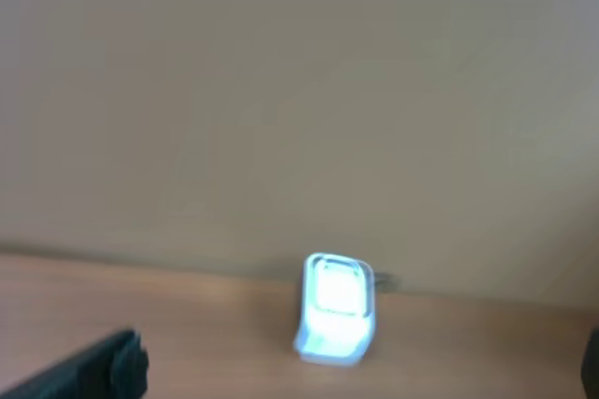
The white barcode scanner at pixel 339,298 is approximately 0.105m in width.
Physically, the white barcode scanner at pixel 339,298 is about 0.152m in length.
